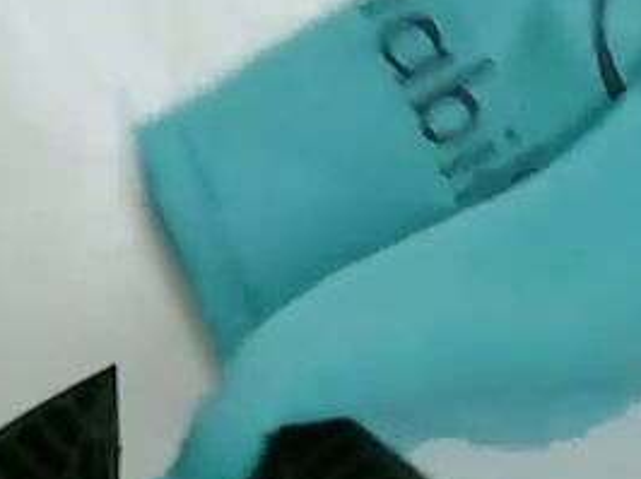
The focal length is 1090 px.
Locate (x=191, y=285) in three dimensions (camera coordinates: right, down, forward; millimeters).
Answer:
(-31, 11, 264)

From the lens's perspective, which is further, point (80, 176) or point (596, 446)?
point (80, 176)

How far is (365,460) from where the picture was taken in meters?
0.116

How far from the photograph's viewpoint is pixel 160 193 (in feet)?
0.859

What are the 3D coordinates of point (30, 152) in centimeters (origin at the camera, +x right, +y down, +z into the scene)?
(-8.0, -2.4, 29.3)

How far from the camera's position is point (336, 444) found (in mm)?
120

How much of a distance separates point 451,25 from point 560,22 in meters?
0.024

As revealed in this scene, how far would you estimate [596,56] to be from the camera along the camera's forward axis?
0.224m

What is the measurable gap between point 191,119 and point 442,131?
0.205 feet

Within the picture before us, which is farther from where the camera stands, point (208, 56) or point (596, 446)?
point (208, 56)

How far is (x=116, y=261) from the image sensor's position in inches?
10.87

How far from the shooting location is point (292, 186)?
0.815 ft

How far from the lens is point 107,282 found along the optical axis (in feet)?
0.906

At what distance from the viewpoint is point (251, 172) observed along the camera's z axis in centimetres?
25.3

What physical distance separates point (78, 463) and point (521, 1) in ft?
0.516

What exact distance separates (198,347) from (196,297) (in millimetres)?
12

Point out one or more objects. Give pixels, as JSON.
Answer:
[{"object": "teal shirt", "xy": [565, 222]}]
